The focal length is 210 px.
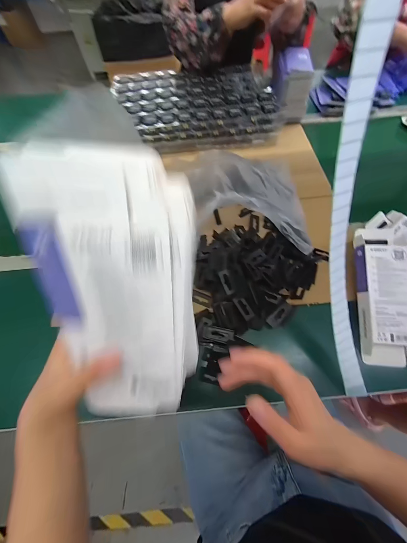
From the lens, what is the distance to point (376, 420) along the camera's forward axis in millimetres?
876

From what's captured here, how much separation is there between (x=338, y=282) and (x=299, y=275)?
0.124 metres

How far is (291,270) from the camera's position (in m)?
0.417

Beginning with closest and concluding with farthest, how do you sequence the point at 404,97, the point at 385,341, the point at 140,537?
the point at 385,341 < the point at 404,97 < the point at 140,537

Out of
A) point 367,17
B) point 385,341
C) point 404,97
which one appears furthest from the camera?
point 404,97

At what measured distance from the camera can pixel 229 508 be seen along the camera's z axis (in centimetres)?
40.7

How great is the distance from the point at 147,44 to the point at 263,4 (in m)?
1.663

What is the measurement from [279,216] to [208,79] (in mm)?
602

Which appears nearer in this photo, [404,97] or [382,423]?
[404,97]

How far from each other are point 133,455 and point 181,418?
26.77 inches

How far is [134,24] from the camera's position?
4.937 feet

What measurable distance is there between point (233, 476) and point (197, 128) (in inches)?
32.60

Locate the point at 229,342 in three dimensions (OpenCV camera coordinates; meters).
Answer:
(0.046, 0.125, 0.374)

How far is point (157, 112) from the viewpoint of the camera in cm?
59.1

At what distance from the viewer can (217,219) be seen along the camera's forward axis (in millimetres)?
503

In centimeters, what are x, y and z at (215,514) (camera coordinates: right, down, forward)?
(2.3, 48.0, 41.8)

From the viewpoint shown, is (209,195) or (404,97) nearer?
(209,195)

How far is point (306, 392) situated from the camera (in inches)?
8.06

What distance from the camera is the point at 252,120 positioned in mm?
585

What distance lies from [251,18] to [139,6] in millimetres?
2119

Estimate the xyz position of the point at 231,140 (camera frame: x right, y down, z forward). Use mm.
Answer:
(79, -374, 603)

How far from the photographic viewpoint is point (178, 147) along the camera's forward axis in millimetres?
613

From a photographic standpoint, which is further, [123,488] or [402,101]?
[123,488]
